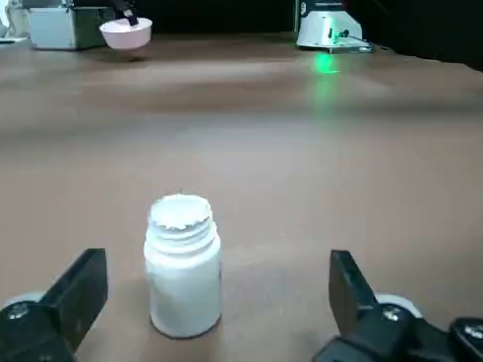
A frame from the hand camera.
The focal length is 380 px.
**Vertically, in the tool's frame, how far is it from the tool tip's line to the vitamin box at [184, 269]?**
4 mm down.

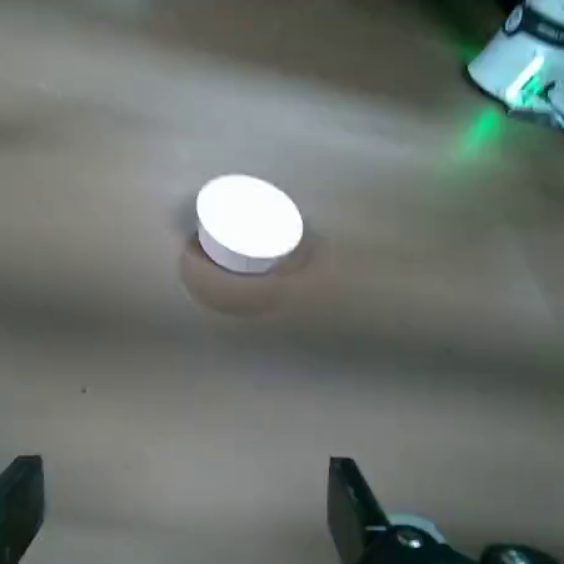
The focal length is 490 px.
**Vertically, in the tool's frame, how far is it from the tool tip's line to the bowl at [246, 223]?
[A] 93 mm up
[B] 93 mm down**
A

